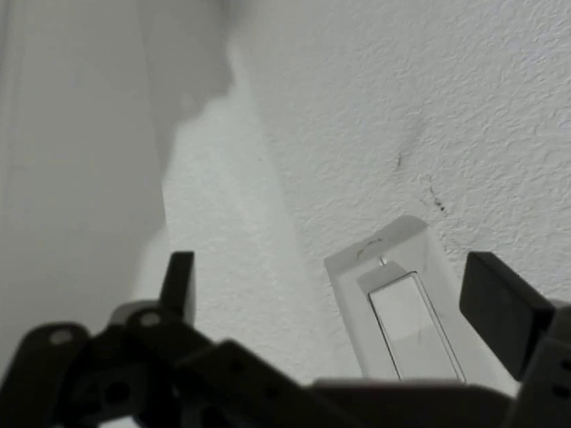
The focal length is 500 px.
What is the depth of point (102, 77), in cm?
26.9
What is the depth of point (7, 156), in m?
0.197
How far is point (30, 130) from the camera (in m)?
0.211
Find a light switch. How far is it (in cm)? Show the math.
Position in the image: (418, 345)
Edge pixels: (388, 348), (439, 325)
Apparent span = sqrt((439 - 388)^2 + (348 - 325)^2) = 56 px
Physical span ≈ 3.2 cm
Depth = focal length * physical span / apparent span = 500 * 3.2 / 56 = 28.6 cm
